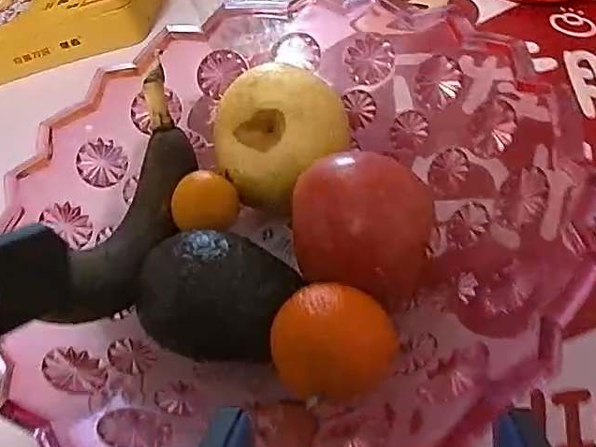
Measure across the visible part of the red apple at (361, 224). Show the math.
Physical size ≈ 5.6 cm
Edges: (291, 200), (427, 247)
Apparent size = √((427 − 291)² + (247 − 200)²) = 144 px
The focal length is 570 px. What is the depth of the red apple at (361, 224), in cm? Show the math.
Depth = focal length × physical size ÷ apparent size = 570 × 5.6 ÷ 144 = 22.2 cm
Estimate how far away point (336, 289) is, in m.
0.203
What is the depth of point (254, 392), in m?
0.232
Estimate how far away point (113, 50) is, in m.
0.419
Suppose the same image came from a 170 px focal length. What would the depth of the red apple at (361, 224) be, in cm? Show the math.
Depth = focal length × physical size ÷ apparent size = 170 × 5.6 ÷ 144 = 6.6 cm
